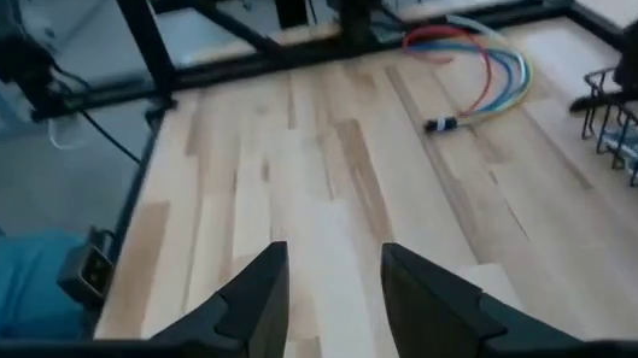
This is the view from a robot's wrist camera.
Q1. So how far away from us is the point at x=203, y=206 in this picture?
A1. 19.3 inches

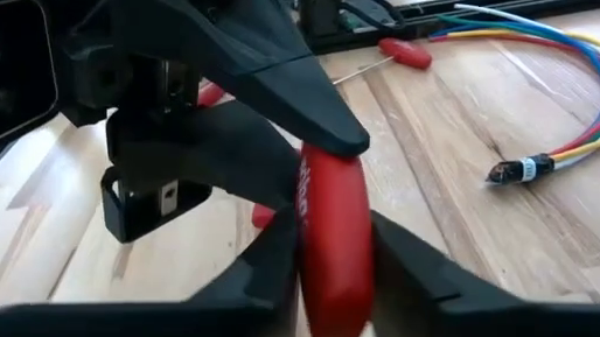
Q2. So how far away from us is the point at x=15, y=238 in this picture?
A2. 11.3 inches

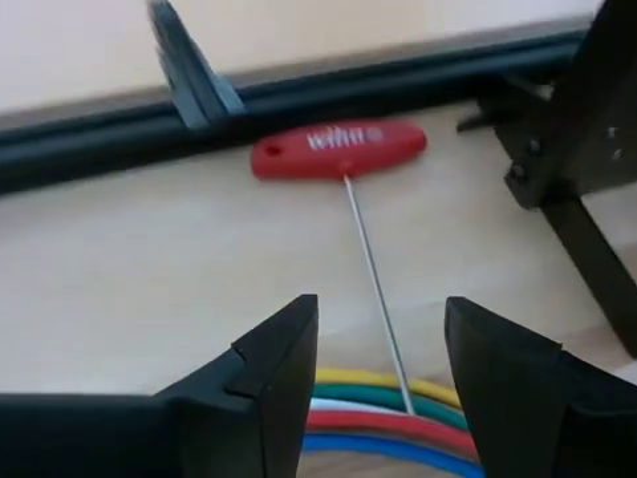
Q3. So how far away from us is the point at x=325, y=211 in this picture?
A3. 7.4 inches

